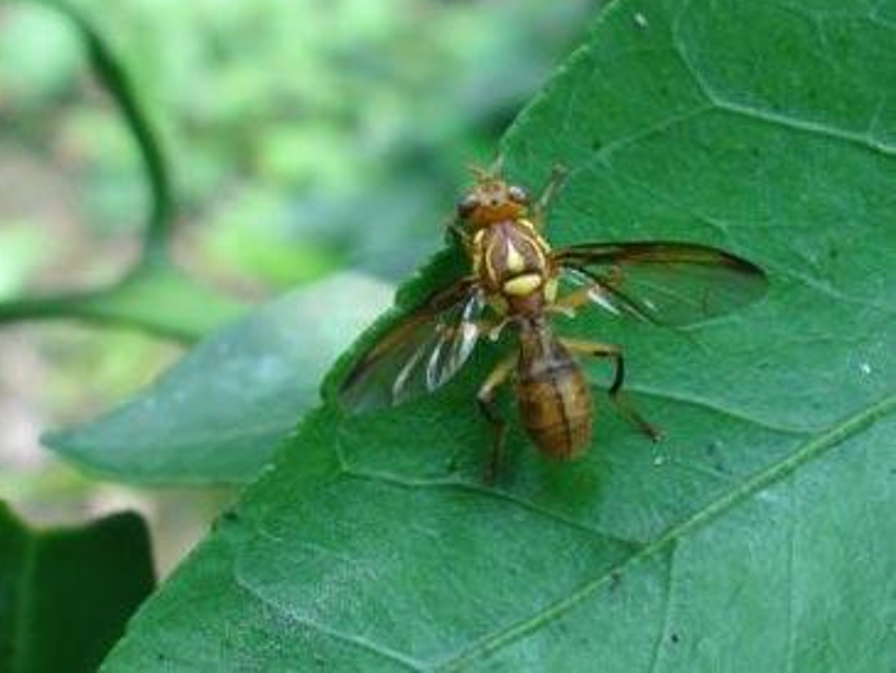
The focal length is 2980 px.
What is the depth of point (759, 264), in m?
0.08
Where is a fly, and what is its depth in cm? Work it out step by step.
Position in the image: (531, 308)
Edges: (349, 372), (752, 264)
Size in the image = sqrt((752 - 349)**2 + (372 - 264)**2) = 417 px
Real size ~ 1.1 cm
Distance from the camera = focal length * real size / size in the image = 2980 * 1.1 / 417 = 7.9 cm
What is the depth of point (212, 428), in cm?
8.7
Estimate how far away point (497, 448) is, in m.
0.08
